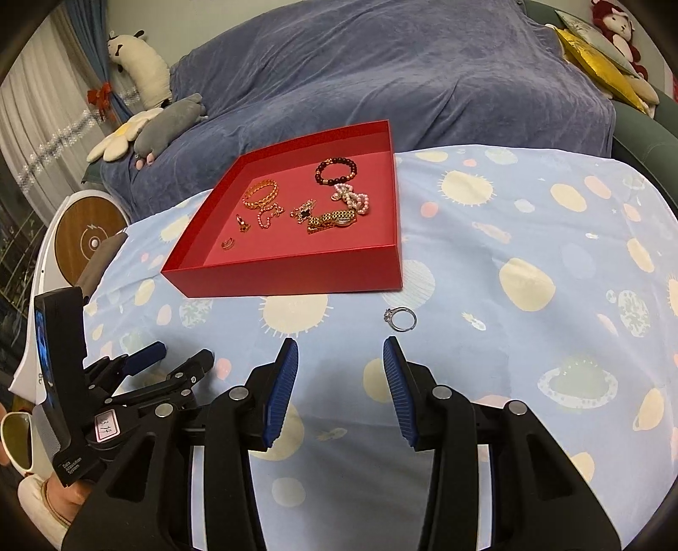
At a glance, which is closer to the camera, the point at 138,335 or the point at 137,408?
the point at 137,408

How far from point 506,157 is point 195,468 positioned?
1.603 ft

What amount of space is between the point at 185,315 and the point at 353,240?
7.76 inches

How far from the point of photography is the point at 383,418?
14.7 cm

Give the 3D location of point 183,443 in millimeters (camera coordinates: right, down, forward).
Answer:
(-51, 55, 61)

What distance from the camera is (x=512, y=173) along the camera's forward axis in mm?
257

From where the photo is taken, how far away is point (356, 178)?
313mm

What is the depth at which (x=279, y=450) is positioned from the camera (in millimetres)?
146

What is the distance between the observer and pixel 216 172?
2.707 feet

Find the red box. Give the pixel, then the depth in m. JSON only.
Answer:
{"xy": [296, 279], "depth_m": 0.206}

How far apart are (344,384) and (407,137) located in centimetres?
70.9

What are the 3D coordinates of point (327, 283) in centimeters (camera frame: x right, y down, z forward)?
(-0.9, 0.6, 20.4)

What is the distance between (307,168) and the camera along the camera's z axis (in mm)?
366

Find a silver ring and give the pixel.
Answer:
[400,318]

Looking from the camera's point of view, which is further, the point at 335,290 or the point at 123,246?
the point at 123,246

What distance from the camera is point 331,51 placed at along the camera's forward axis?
0.787 metres

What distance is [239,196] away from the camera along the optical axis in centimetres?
36.6

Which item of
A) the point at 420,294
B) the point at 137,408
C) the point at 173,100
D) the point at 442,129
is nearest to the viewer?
the point at 137,408
